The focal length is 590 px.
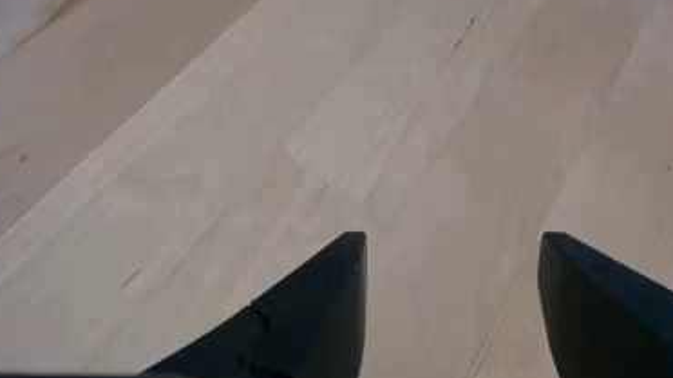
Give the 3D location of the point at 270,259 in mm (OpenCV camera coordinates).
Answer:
(-21, 22, 192)

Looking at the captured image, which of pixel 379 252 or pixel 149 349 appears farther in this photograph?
pixel 379 252

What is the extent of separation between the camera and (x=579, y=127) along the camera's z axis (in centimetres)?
23.5

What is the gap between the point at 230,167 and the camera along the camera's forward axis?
0.202 m

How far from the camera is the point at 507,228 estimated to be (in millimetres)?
210

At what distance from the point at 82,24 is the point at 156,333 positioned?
11.5cm

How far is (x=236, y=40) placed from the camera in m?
0.224

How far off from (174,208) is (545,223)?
0.132m

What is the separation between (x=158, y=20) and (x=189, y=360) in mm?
185

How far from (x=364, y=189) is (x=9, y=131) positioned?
117 millimetres

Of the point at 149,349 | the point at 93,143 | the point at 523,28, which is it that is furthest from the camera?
the point at 523,28

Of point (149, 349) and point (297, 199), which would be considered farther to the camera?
point (297, 199)

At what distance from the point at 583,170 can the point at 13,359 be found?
0.202m

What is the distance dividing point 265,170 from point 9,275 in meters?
0.081

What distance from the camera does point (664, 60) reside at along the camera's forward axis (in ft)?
0.855

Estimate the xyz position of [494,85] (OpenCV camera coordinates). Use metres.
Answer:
(0.066, -0.043, 0.236)

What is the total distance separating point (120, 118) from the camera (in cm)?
20.3

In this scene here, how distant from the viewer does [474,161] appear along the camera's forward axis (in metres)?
0.220

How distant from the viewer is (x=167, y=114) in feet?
0.677

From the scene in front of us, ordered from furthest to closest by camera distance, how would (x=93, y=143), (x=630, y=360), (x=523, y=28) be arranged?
(x=523, y=28) → (x=93, y=143) → (x=630, y=360)

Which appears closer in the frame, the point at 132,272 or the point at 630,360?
the point at 630,360

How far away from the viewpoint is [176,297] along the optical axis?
182 mm

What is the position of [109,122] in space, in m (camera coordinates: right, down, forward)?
(-0.076, -0.023, 0.202)
